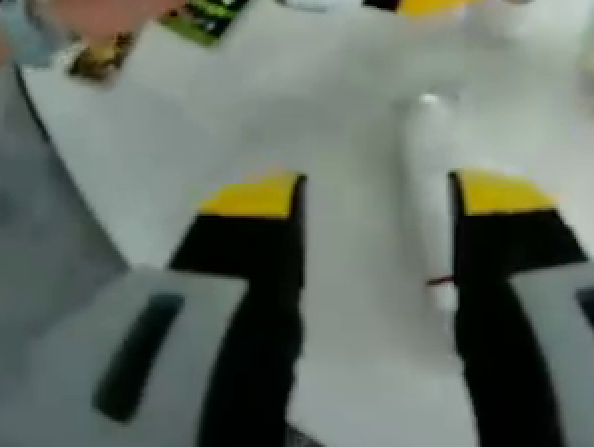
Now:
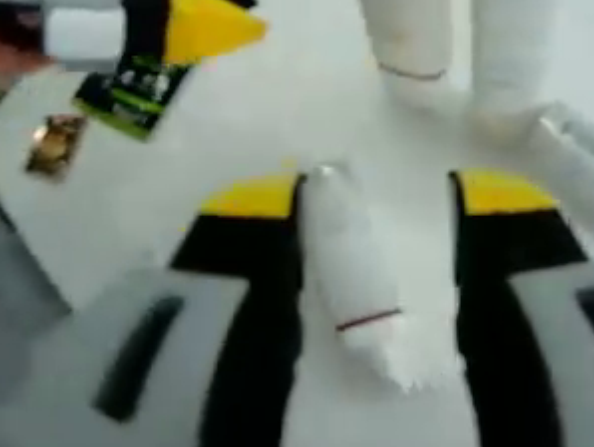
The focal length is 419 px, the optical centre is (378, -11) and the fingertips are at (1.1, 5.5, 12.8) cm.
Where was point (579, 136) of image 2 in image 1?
out of view
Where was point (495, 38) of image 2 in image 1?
out of view
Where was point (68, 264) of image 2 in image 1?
[104, 181]
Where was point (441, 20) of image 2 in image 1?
out of view
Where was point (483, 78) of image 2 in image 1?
out of view
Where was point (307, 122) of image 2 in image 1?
[398, 43]
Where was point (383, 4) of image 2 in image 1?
out of view
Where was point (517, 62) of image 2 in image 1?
out of view
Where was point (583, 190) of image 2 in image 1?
out of view
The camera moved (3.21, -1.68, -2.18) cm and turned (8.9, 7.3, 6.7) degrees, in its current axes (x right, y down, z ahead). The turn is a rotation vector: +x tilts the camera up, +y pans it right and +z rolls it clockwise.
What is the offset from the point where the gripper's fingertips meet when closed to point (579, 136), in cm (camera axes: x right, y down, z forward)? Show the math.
In image 1: out of view, so can't triangulate
Depth: about 17.5 cm
Right of the camera: about 9.6 cm
Down from the camera: about 7.1 cm
Offset = (right, down, depth) - fingertips = (9.6, 7.1, 17.5) - (1.1, 5.5, 12.8) = (8.5, 1.6, 4.7) cm
Between the fingers? no
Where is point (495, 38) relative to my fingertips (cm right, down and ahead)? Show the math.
In image 1: out of view, so can't triangulate
Depth: about 16.7 cm
Right of the camera: about 4.8 cm
Down from the camera: about 2.1 cm
Offset = (right, down, depth) - fingertips = (4.8, 2.1, 16.7) - (1.1, 5.5, 12.8) = (3.7, -3.4, 3.9) cm
Between the fingers? no
